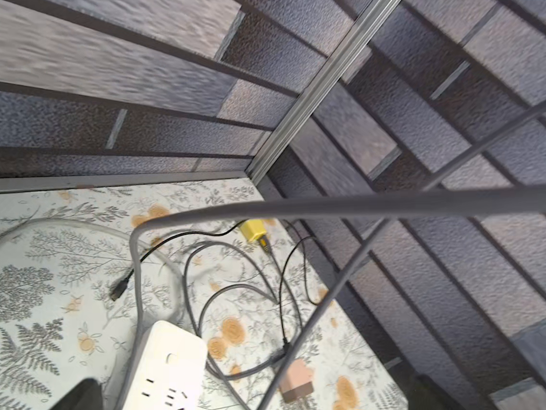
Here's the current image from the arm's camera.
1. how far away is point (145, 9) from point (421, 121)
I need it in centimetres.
approx. 50.5 cm
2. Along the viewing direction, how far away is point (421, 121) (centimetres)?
approx. 63.3 cm
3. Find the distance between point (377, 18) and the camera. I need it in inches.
approx. 25.0 in
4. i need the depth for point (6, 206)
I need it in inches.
approx. 14.1 in
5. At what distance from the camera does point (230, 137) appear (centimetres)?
approx. 68.6 cm
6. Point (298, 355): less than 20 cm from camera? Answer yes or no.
no
